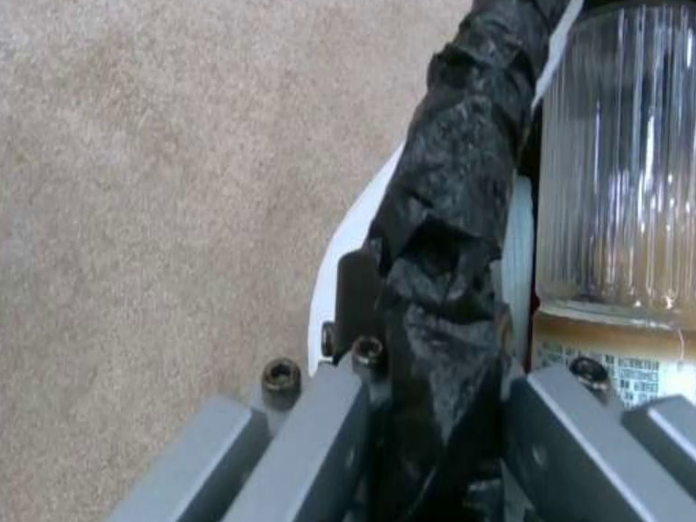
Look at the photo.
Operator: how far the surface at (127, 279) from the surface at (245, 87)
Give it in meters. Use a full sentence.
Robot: The straight-line distance between the surface at (127, 279) and the surface at (245, 87) is 0.224 m.
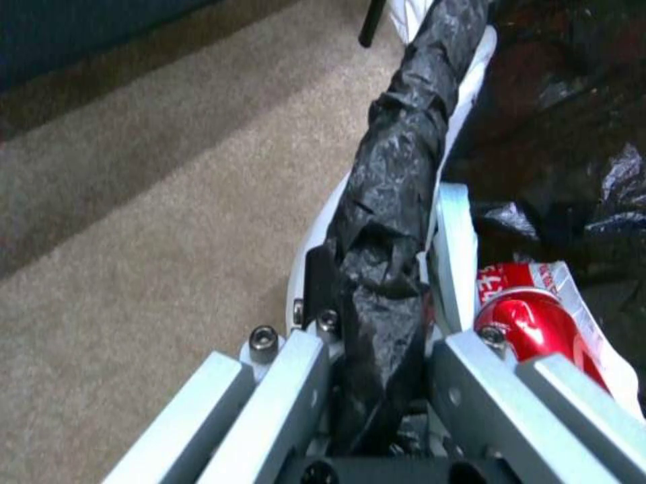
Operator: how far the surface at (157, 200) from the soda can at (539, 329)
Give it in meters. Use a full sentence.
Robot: The straight-line distance between the surface at (157, 200) and the soda can at (539, 329) is 0.423 m.
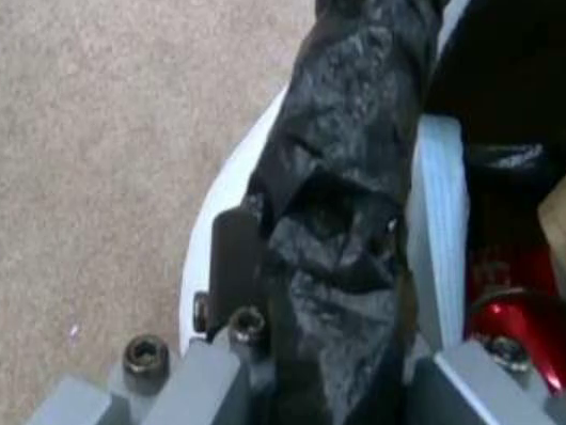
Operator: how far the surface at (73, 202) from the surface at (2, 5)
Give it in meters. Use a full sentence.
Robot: The straight-line distance between the surface at (73, 202) and the surface at (2, 5) is 0.176 m.
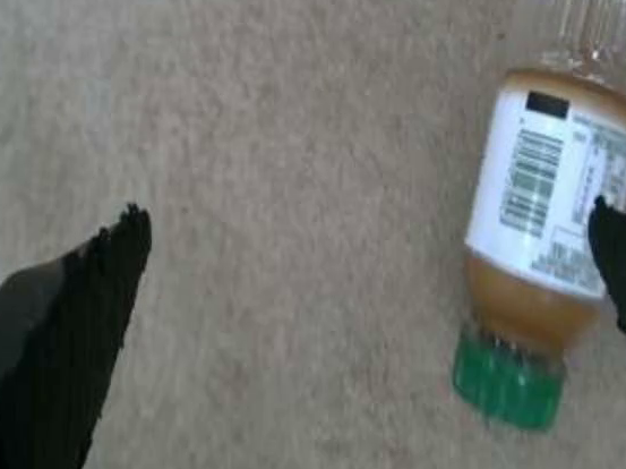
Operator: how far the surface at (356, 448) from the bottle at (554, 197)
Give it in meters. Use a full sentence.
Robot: The straight-line distance between the surface at (356, 448) and the bottle at (554, 197) is 0.125 m.
